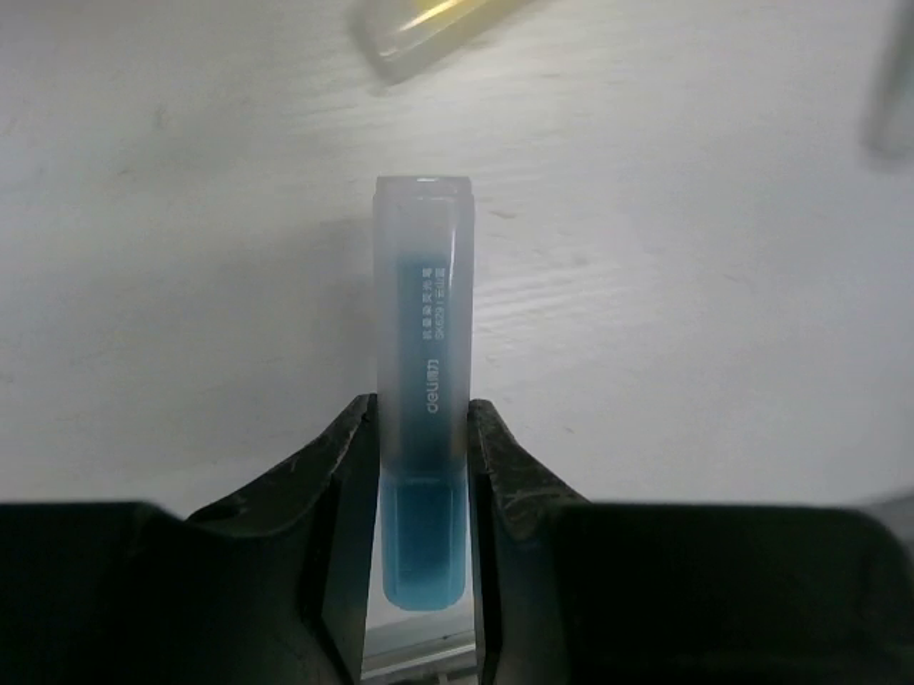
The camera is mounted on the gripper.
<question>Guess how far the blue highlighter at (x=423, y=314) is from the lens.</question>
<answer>about 13.1cm</answer>
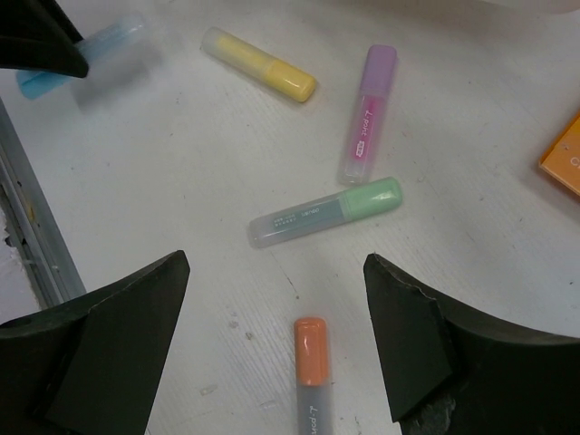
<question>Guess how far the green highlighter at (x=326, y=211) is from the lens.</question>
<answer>about 26.9cm</answer>
